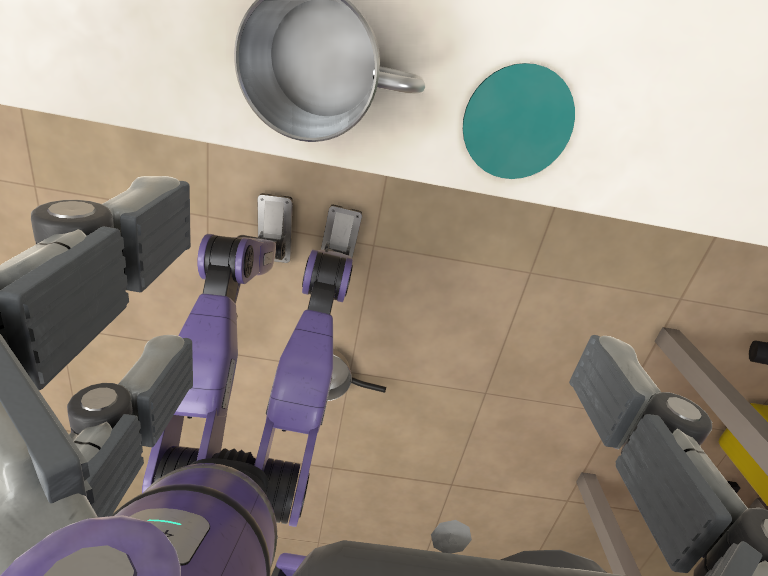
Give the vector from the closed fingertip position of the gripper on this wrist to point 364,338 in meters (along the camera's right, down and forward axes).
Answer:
(-0.069, 0.159, 1.446)

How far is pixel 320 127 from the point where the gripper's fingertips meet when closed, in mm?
272

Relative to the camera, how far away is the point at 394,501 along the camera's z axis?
199.8 centimetres

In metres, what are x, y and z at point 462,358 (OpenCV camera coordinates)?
(0.273, 0.245, 1.632)

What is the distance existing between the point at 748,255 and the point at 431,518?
155.4 centimetres

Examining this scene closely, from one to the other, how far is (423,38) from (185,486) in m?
0.580

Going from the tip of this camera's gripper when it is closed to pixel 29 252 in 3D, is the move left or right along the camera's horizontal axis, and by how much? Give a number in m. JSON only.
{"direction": "left", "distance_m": 0.068}

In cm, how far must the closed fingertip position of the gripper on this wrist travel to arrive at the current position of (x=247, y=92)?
25.6

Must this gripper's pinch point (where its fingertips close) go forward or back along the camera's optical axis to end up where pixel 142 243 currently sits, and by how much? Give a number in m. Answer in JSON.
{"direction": "back", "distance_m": 0.045}

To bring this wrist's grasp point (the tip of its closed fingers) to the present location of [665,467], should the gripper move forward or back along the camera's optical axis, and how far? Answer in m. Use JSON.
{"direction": "back", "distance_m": 0.043}

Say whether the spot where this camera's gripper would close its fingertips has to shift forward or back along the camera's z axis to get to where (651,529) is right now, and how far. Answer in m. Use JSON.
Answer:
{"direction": "back", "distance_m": 0.040}

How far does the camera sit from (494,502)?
1988 millimetres

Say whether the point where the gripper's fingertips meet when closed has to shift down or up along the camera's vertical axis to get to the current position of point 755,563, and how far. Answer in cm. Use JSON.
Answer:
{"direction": "down", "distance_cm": 3.9}

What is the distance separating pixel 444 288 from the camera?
1.501 m

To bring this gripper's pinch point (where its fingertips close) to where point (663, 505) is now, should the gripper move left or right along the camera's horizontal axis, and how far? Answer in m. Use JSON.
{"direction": "right", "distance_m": 0.063}

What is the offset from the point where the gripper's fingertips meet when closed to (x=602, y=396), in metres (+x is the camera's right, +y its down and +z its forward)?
(0.064, 0.020, -0.012)

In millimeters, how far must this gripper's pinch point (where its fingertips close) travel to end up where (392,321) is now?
1414

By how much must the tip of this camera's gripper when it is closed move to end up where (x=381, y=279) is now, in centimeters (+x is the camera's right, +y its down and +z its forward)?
(-1.0, -4.0, 133.6)

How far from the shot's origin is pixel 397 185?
4.409 ft

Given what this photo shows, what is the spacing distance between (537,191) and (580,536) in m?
2.147
